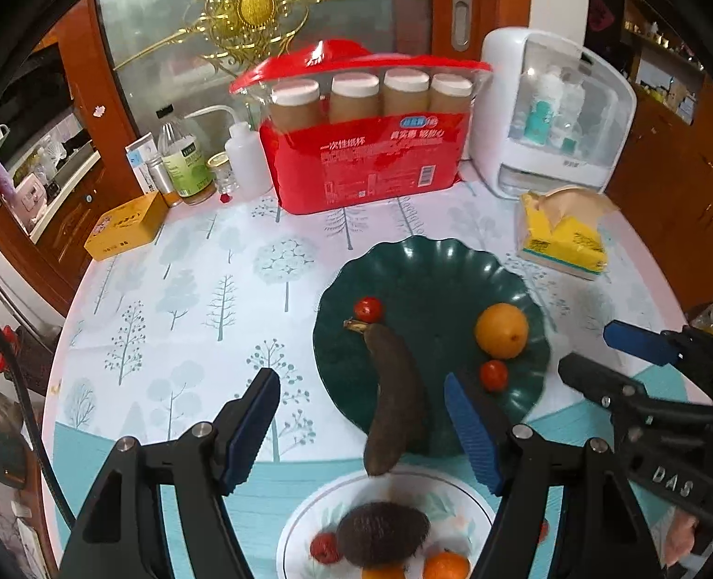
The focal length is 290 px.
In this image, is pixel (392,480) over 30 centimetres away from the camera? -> No
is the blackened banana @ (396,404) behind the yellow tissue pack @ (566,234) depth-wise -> No
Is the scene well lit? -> Yes, fairly bright and clear
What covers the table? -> A tree-patterned tablecloth
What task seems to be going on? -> Moving fruit and vegetables between plates
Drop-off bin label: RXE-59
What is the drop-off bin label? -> The drop-off bin label is RXE-59.
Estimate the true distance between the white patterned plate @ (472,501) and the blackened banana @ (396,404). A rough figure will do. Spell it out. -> Thirteen centimetres
